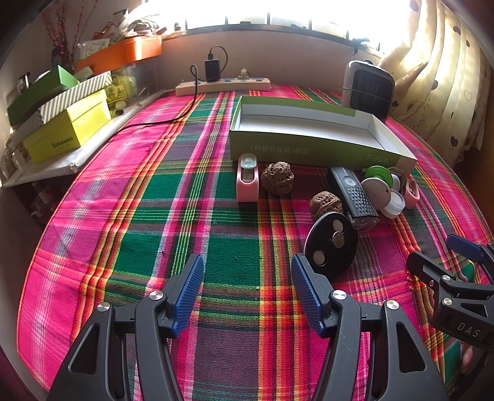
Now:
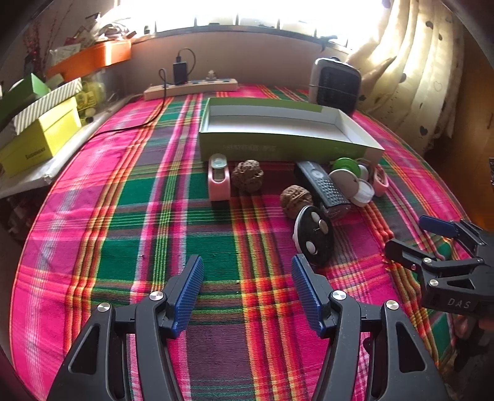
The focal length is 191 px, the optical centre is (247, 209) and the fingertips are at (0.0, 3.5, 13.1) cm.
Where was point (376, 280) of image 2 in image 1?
[399, 298]
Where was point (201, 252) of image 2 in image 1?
[223, 253]
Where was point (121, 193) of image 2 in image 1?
[147, 187]
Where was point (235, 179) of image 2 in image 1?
[265, 181]
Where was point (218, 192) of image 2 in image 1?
[246, 192]
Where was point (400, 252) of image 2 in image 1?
[421, 265]
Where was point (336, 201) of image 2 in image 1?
[363, 212]
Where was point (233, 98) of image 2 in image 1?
[266, 98]
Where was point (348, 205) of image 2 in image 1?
[375, 218]
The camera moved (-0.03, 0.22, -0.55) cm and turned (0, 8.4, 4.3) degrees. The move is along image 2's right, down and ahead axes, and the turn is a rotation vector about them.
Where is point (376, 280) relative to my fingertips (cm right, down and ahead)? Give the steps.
Match in image 1: (399, 298)
Lens distortion: too large to triangulate
Depth ≈ 12.0 cm
Right of the camera ≈ 10.5 cm
Down from the camera ≈ 5.7 cm
From the fingertips = (right, down, depth) − fingertips = (10.5, 5.7, 12.0) − (0.0, 3.5, 13.1) = (10.5, 2.2, -1.1) cm
If I closed now, would that point be between the fingertips? no
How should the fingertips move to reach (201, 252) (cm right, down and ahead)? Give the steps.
Match in image 1: (223, 253)
Lens distortion: small
Without the rotation = (223, 253) rotated by (0, -8.4, -4.3) degrees = (197, 257)
Shift in y = 257 − 252 = 5 px, too small to triangulate
Depth ≈ 13.2 cm
Right of the camera ≈ -3.3 cm
Down from the camera ≈ 3.1 cm
From the fingertips = (right, down, depth) − fingertips = (-3.3, 3.1, 13.2) − (0.0, 3.5, 13.1) = (-3.3, -0.4, 0.1) cm
If I closed now, would that point be between the fingertips? maybe
